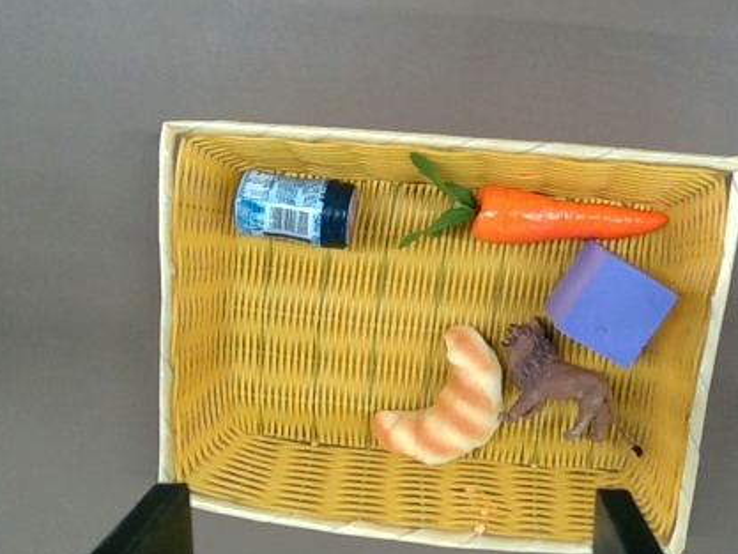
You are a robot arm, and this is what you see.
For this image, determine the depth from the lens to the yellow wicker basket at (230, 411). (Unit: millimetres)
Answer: 546
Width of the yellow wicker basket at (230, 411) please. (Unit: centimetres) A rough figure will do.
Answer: 38
